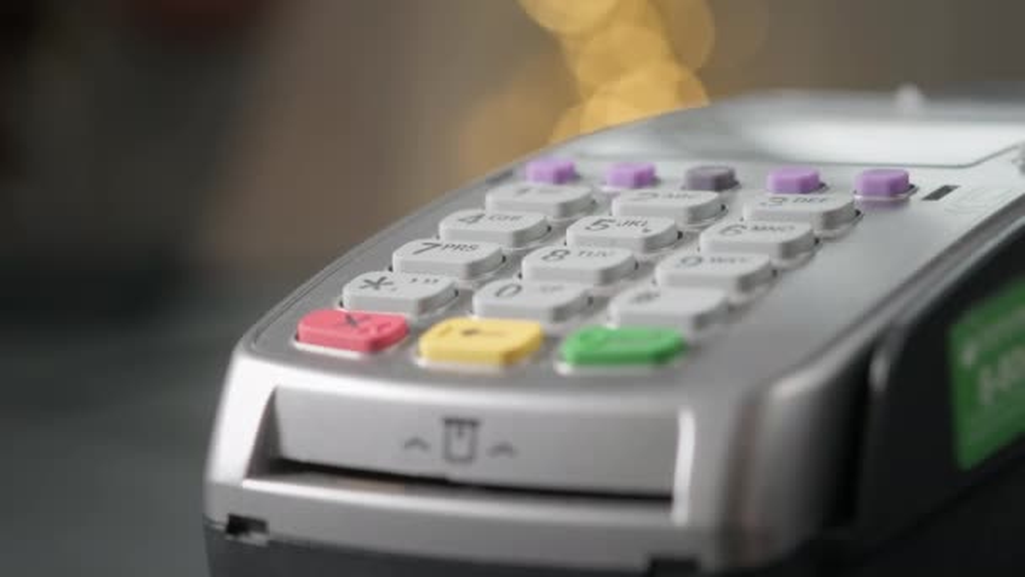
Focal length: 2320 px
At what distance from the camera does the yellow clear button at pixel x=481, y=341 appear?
326 mm.

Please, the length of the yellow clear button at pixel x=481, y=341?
17 mm.

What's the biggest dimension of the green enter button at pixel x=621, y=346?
17 mm.

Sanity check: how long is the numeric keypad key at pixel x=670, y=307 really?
16 mm.

